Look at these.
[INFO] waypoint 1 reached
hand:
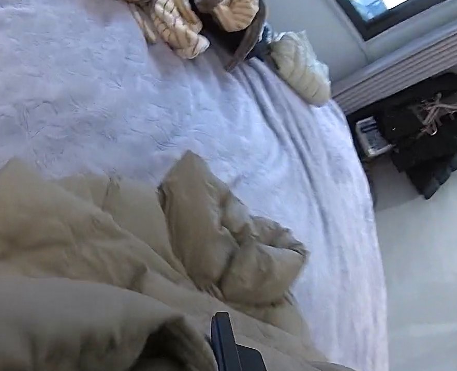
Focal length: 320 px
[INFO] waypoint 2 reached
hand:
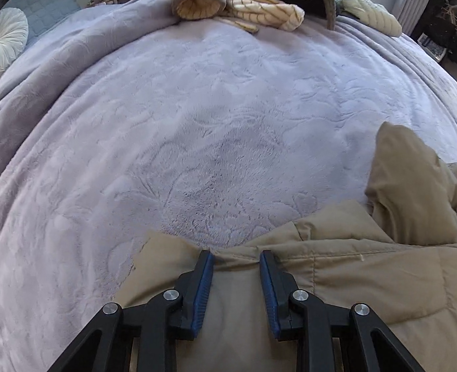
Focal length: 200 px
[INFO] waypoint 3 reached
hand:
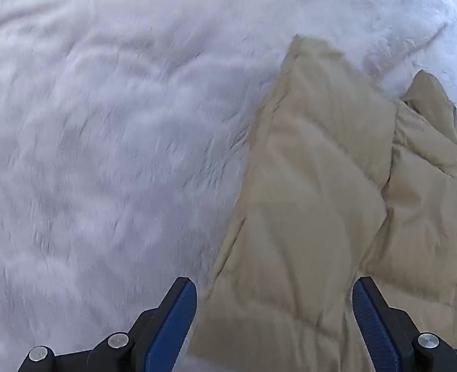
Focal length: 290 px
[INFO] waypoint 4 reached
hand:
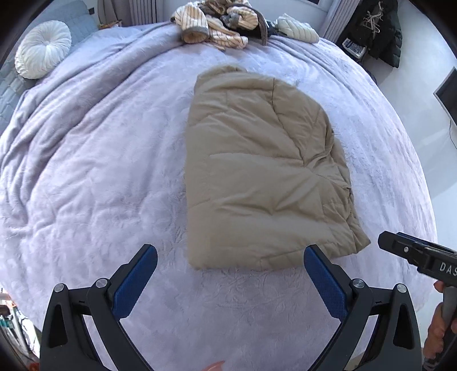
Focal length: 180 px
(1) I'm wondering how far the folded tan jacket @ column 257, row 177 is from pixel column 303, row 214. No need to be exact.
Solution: 0.08 m
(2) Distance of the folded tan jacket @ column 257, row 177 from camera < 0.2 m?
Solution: no
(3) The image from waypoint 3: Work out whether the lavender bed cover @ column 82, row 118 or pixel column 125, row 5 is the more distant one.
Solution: pixel column 125, row 5
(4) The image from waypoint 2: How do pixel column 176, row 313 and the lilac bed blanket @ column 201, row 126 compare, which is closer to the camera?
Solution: pixel column 176, row 313
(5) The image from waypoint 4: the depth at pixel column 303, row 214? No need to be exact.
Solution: 0.23 m
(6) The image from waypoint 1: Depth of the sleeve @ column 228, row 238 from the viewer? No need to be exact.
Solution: 0.38 m
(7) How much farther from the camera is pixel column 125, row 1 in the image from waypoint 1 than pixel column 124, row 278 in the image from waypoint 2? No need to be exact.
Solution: 0.45 m
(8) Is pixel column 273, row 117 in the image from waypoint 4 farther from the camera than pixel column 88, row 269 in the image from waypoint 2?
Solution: yes
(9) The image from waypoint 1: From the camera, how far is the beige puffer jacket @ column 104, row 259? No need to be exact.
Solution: 0.26 m
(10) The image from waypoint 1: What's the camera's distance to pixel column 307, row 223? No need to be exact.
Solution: 0.70 m
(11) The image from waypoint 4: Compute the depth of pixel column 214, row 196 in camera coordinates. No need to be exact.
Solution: 0.22 m
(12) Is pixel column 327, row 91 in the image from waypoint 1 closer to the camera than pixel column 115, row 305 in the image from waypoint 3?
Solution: no
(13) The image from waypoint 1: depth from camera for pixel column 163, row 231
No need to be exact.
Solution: 0.32 m
